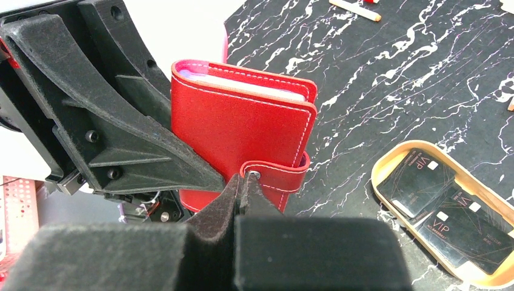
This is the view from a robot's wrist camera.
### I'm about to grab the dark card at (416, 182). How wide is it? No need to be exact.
Somewhere near 0.09 meters.

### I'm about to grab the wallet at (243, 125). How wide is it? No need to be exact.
Somewhere near 0.07 meters.

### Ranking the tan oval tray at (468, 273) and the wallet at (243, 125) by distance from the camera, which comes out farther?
The more distant is the tan oval tray.

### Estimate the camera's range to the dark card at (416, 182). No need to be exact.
It's roughly 0.36 meters from the lens.

